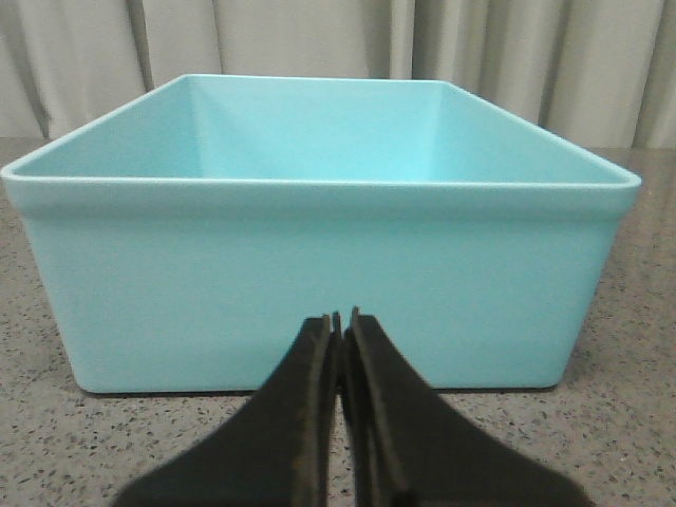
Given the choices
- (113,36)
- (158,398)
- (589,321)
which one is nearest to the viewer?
(158,398)

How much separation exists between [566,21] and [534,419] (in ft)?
2.019

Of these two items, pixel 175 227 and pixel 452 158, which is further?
pixel 452 158

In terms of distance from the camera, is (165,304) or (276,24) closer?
(165,304)

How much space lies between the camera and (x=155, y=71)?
0.634 m

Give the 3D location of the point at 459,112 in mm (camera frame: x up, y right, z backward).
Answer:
(97, 100, -427)

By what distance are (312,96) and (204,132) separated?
10.5 centimetres

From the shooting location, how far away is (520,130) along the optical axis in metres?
0.308

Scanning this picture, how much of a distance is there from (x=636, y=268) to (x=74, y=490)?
0.353 meters

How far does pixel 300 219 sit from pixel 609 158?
581 millimetres

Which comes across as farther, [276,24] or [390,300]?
[276,24]

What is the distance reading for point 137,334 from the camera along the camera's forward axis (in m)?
0.212

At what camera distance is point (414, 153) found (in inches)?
19.87

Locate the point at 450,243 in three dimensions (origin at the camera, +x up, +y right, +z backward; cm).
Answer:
(-0.5, 4.3, -20.0)

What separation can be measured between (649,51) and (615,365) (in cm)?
55.8

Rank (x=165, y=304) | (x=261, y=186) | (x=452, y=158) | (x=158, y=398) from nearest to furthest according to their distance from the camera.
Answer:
(x=261, y=186) → (x=165, y=304) → (x=158, y=398) → (x=452, y=158)

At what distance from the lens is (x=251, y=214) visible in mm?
190

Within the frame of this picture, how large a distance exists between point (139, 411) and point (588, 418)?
0.192 metres

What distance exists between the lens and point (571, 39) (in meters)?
0.684

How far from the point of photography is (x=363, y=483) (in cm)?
8.9

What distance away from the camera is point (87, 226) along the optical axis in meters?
0.189

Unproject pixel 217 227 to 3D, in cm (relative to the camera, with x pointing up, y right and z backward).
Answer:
(0.1, -4.5, -19.1)

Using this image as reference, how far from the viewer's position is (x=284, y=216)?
7.51 inches
